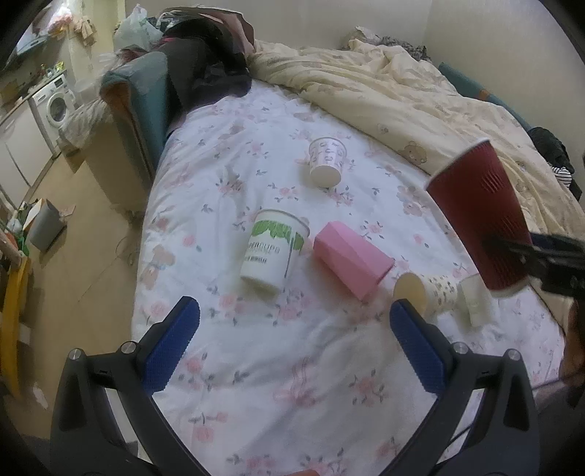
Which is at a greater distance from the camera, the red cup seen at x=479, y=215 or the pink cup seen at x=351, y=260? pink cup
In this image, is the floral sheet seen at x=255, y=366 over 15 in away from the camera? nope
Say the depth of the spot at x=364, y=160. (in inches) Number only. 17.8
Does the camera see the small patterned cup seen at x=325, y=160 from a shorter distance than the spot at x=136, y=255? yep
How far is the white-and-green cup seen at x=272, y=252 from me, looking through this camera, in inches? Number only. 9.4
